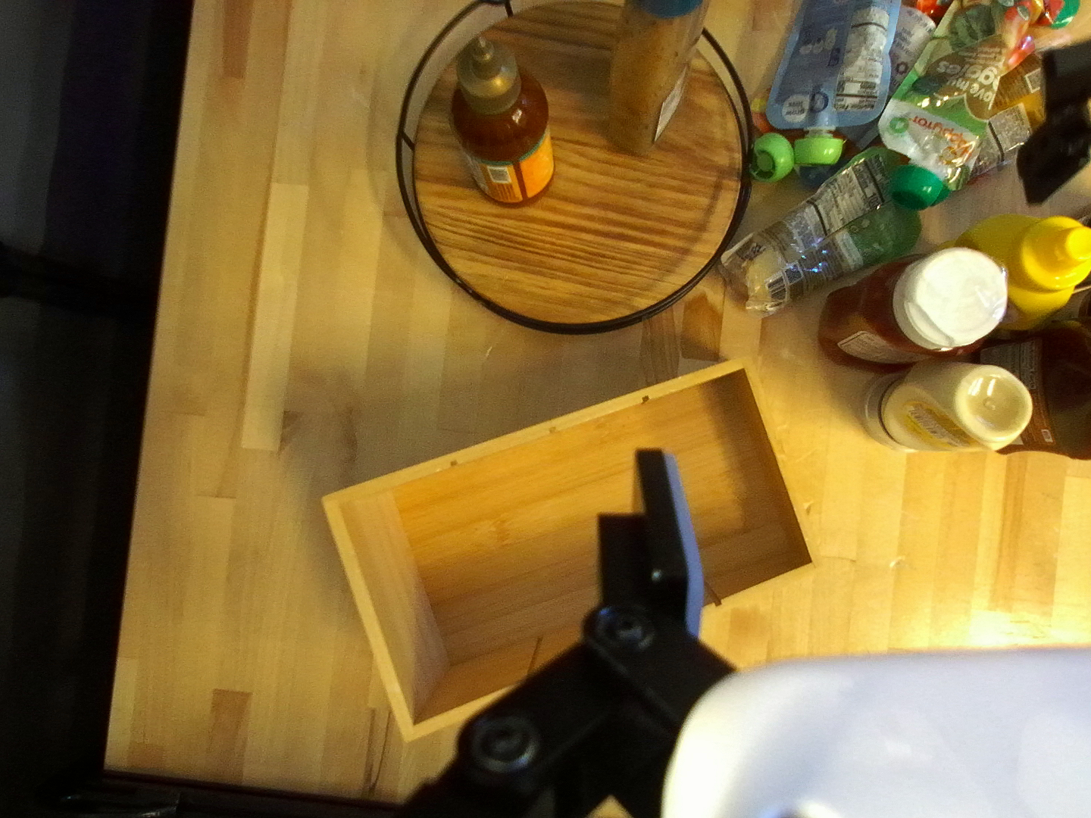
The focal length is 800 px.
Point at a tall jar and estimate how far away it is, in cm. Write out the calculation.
Location: (650, 67)
Edges: (612, 60), (685, 81)
Apparent size = sqrt((685 - 612)**2 + (81 - 60)**2) = 76 px
Physical size ~ 4.4 cm
Depth = focal length * physical size / apparent size = 800 * 4.4 / 76 = 46.3 cm
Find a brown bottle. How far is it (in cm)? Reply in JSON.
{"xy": [1075, 388], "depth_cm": 44.8}
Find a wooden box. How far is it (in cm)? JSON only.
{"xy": [568, 501], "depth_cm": 56.4}
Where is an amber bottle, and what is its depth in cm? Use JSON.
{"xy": [505, 130], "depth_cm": 43.4}
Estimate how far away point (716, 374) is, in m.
0.50
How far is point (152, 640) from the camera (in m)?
0.58
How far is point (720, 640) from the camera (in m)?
0.57
